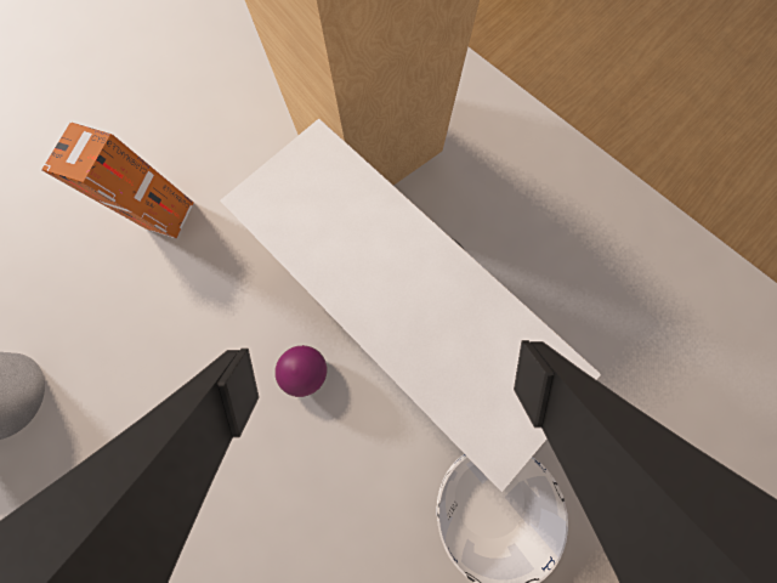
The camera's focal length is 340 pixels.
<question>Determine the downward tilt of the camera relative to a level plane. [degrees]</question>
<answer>77</answer>
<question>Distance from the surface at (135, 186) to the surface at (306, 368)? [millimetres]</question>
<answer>188</answer>
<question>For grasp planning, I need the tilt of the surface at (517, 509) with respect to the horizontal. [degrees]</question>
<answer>2</answer>
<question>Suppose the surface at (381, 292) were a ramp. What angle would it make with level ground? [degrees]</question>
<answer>0</answer>
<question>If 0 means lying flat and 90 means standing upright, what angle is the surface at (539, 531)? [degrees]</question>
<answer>54</answer>
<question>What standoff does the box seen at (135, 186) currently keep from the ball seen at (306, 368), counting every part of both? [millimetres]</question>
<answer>153</answer>
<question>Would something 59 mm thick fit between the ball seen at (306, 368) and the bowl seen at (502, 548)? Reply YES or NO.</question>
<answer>YES</answer>
